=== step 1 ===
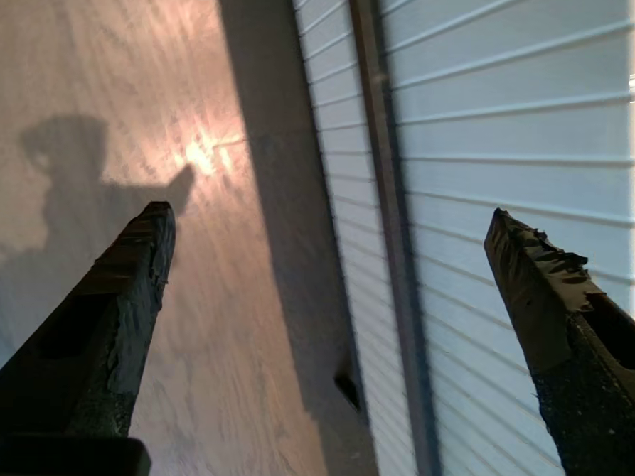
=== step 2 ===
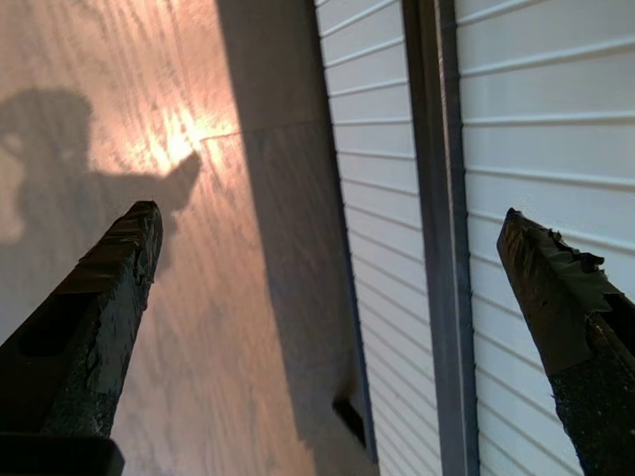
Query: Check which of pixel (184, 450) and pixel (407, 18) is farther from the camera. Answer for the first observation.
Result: pixel (184, 450)
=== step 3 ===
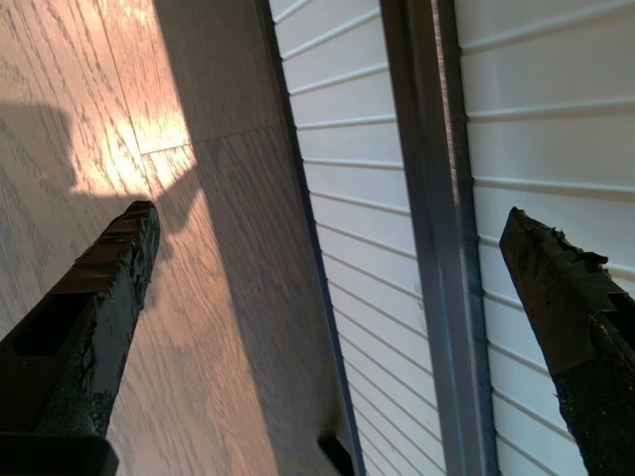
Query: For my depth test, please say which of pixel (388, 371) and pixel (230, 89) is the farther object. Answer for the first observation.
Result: pixel (230, 89)
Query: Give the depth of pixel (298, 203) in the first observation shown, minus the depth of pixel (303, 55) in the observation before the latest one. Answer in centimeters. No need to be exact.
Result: 11
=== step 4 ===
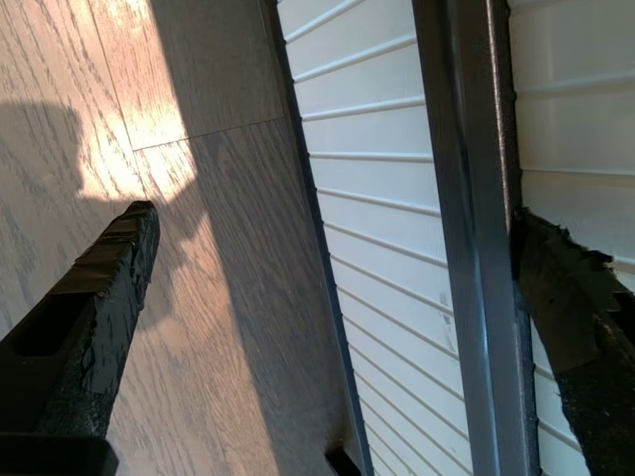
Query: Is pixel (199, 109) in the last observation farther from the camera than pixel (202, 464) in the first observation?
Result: no
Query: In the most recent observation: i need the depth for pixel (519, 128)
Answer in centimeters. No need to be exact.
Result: 13
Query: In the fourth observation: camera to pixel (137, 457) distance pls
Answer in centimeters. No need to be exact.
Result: 37
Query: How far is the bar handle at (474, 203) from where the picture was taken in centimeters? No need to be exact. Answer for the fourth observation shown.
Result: 13
